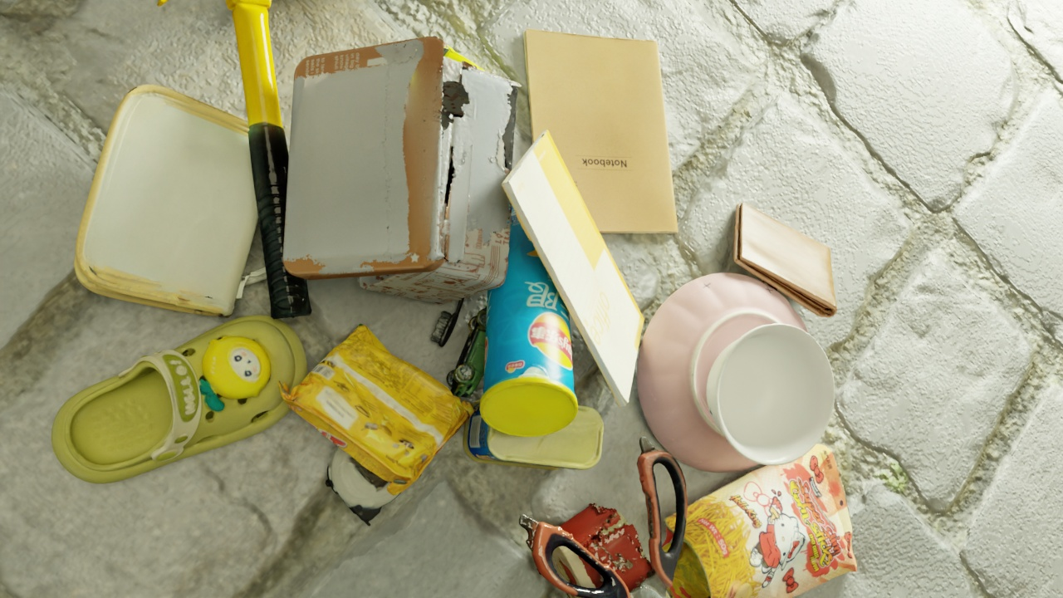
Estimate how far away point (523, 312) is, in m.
0.584
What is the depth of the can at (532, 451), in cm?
64.3
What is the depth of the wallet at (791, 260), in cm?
76.2
